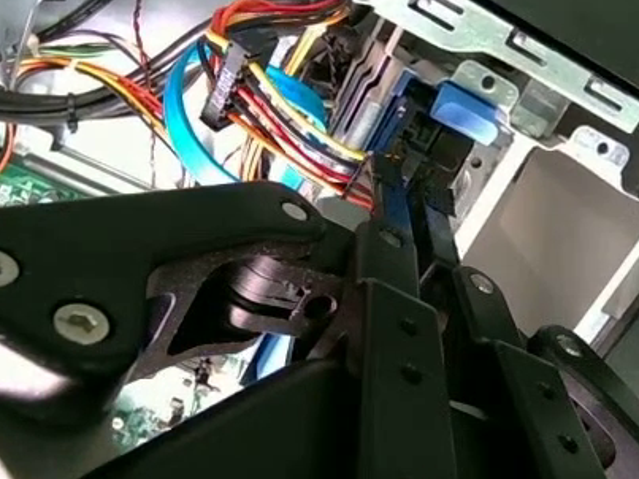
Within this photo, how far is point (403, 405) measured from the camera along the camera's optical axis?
77 mm

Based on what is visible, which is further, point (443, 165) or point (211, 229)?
point (443, 165)

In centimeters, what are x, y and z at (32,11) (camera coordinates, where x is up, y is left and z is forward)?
(8.4, 10.6, 23.9)

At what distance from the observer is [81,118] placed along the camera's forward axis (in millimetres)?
256

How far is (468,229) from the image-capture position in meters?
0.173

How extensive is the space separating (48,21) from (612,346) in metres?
0.273

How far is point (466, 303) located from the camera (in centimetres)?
11.5

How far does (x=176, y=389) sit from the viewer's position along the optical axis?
1.162ft

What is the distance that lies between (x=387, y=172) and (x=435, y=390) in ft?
0.258

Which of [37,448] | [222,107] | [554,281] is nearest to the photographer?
[37,448]

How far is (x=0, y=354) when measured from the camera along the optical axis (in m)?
0.067

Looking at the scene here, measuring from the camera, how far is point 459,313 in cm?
11.3

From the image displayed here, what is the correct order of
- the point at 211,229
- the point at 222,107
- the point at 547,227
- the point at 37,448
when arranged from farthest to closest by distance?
1. the point at 547,227
2. the point at 222,107
3. the point at 211,229
4. the point at 37,448

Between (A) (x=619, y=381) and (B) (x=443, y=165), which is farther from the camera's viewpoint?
(B) (x=443, y=165)

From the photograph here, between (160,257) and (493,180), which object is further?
(493,180)

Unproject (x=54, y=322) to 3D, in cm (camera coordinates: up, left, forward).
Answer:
(-0.9, 2.9, 7.1)

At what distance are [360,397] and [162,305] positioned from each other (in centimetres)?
3.5

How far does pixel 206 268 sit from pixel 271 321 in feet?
0.070

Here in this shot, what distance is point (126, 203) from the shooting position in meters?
0.094

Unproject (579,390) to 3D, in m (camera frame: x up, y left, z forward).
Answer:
(-0.027, -0.047, 0.109)

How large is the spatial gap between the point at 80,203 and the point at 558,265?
0.186 m

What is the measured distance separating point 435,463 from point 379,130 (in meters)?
0.112

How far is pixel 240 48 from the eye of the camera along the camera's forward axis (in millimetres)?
149
